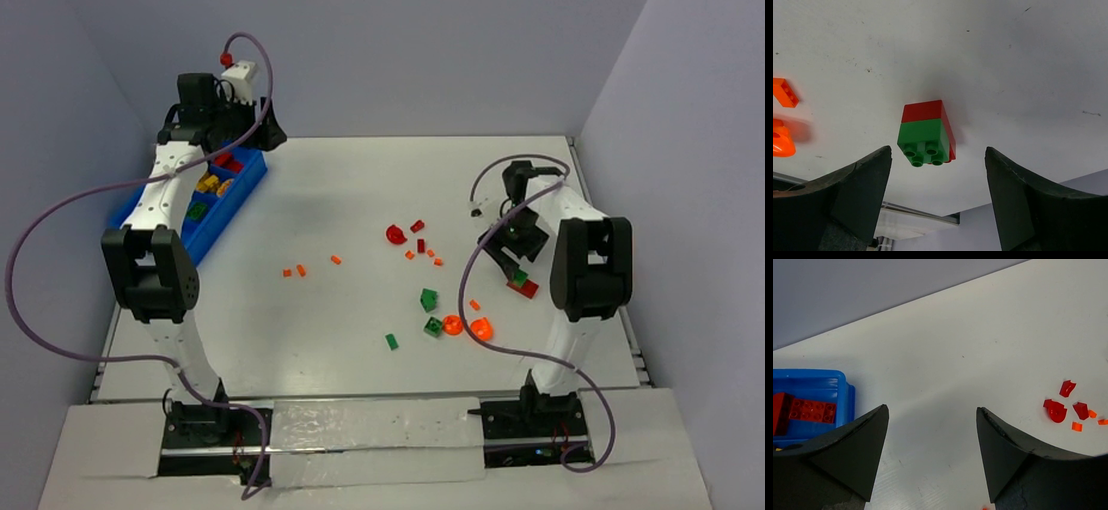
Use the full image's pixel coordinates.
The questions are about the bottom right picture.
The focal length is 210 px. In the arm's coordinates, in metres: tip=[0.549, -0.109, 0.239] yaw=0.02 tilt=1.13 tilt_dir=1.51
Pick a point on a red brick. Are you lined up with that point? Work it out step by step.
Red brick: at (812, 410)
Spot straight below the gripper: (915, 425)
Gap right in the image: about -0.161 m
Gap up in the image: about 0.016 m
Image right, in the arm's axes = (cos(yaw), sin(yaw)) = (cos(0.02), sin(0.02)) = (1.000, 0.020)
Image up, in the arm's axes = (-sin(yaw), cos(yaw)) = (-0.020, 1.000)
Move = gap right * image right + gap up * image up = -0.161 * (1.000, 0.020) + 0.016 * (-0.020, 1.000) = (-0.161, 0.013) m
Target = tip + move = (0.549, -0.109) + (-0.161, 0.013) = (0.388, -0.096) m
Distance to move = sqrt((-0.161)^2 + 0.013^2) = 0.162 m
Lined up (within 0.02 m)? 0.162 >= 0.02, so no
